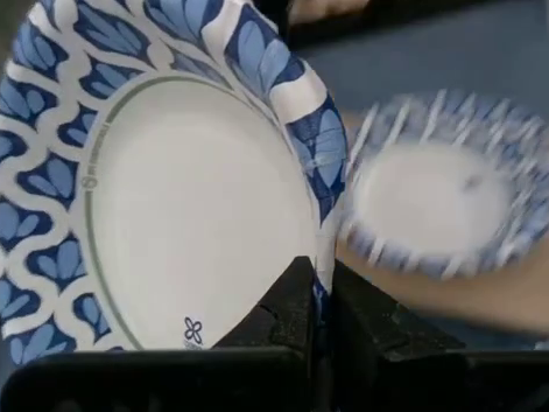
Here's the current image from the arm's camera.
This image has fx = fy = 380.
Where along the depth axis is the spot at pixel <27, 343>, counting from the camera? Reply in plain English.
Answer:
The depth at the spot at pixel <27, 343> is 150 mm.
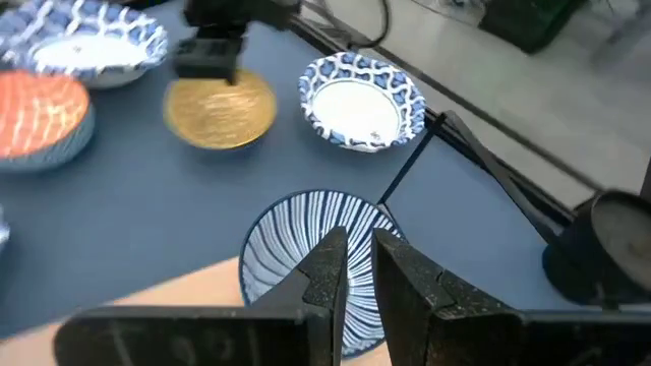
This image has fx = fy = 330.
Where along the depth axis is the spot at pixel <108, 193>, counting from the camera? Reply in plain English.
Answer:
The depth at the spot at pixel <108, 193> is 352 mm.
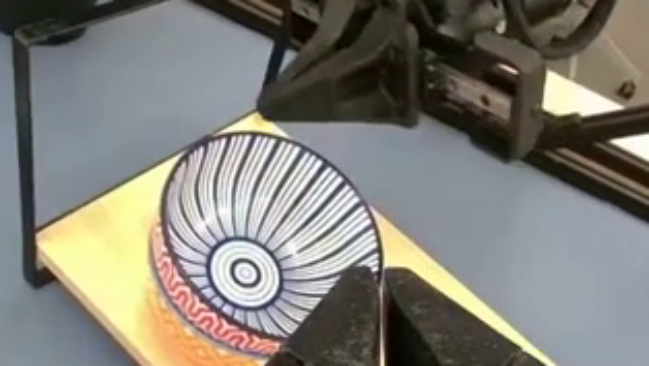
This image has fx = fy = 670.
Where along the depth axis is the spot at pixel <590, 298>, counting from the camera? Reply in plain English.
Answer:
The depth at the spot at pixel <590, 298> is 562 mm.
